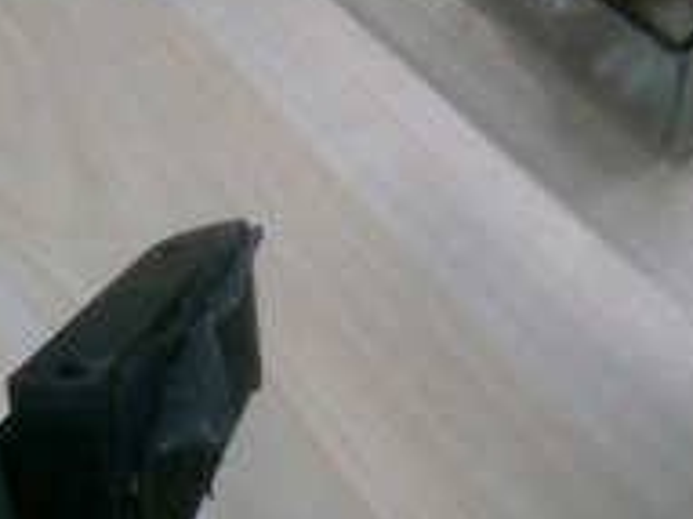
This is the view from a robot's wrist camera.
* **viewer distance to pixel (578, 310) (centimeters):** 14
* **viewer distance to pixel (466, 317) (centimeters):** 15
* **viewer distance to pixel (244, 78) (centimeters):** 18
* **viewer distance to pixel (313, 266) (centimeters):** 16
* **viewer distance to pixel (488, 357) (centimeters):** 14
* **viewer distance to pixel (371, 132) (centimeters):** 16
